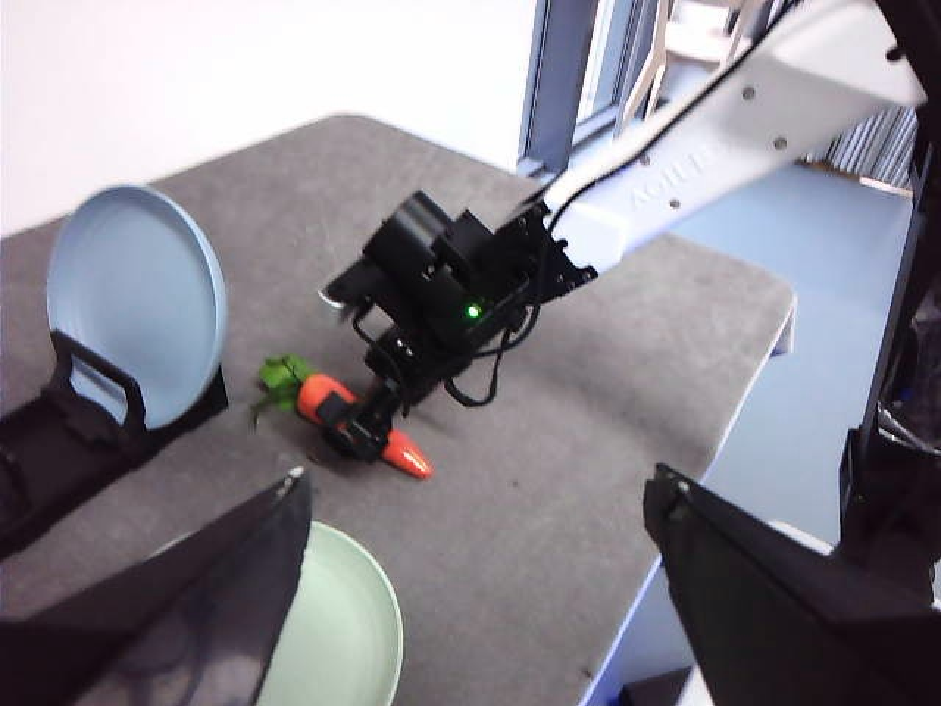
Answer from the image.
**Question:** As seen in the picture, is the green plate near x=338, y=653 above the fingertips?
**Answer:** No.

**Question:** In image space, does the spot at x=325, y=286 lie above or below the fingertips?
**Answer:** Above.

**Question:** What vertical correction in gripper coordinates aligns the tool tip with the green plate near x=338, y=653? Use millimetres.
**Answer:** 270 mm down.

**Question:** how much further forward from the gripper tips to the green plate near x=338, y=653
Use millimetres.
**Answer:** Around 232 mm.

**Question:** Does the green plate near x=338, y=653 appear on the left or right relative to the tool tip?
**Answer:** Left.

